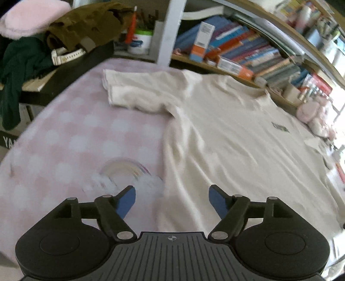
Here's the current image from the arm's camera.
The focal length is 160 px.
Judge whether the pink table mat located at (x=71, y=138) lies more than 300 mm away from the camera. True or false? False.
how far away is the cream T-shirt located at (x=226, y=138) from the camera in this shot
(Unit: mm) 293
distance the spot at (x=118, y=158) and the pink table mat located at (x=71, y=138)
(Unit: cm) 8.4
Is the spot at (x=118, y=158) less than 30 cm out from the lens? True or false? True.
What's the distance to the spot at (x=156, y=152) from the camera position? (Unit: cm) 23.0
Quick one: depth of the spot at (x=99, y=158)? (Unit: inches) 7.8
